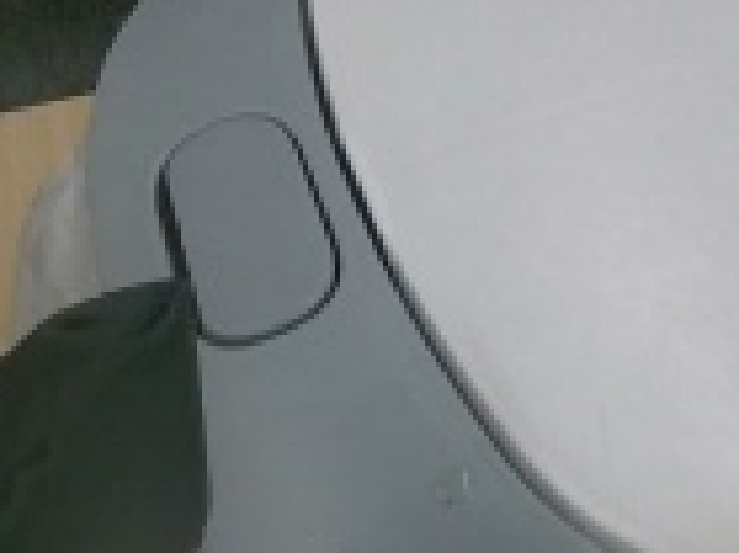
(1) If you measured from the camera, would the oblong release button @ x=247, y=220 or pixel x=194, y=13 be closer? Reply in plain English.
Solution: Comparing how far the oblong release button @ x=247, y=220 and pixel x=194, y=13 are from the camera, the nearer is the oblong release button @ x=247, y=220.
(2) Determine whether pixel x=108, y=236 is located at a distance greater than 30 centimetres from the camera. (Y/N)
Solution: N
